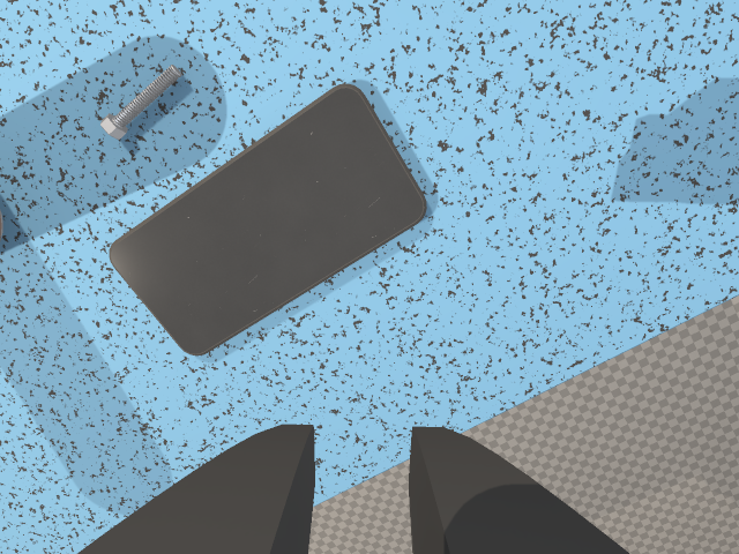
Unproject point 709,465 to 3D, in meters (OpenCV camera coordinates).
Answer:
(0.845, 0.469, 1.060)

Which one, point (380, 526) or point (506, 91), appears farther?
point (380, 526)

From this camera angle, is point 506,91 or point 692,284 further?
point 692,284

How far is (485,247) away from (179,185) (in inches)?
6.07

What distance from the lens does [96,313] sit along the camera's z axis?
22.8cm

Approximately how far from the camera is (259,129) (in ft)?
0.658

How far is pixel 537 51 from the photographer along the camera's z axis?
189 mm

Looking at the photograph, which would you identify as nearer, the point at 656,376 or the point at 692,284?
the point at 692,284

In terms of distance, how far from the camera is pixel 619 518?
111.1cm

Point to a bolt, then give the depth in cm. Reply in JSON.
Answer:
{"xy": [139, 104], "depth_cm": 19.2}

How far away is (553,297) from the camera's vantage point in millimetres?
221

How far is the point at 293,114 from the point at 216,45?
44mm

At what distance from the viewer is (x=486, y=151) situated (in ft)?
0.661

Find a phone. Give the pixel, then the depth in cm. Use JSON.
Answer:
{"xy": [271, 223], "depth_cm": 20.5}

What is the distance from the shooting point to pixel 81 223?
21.5 centimetres

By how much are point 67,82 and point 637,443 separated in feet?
4.157

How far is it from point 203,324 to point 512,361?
16.5cm

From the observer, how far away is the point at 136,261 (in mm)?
211

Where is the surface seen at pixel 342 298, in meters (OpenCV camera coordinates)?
(-0.014, 0.011, 0.223)
